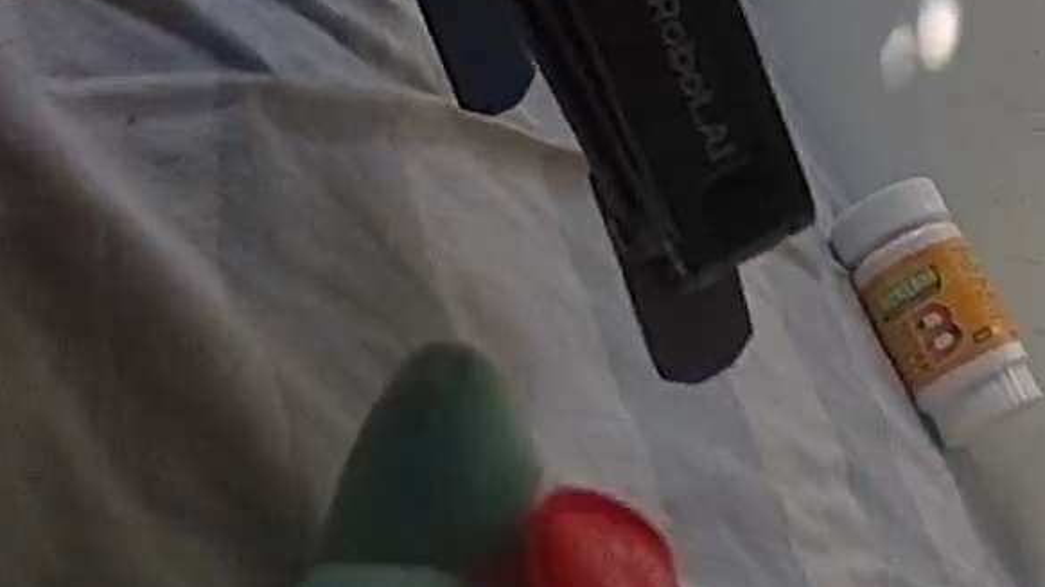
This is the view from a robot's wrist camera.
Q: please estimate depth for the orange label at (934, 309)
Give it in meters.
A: approximately 0.54 m
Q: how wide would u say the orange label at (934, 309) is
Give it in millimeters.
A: approximately 52 mm
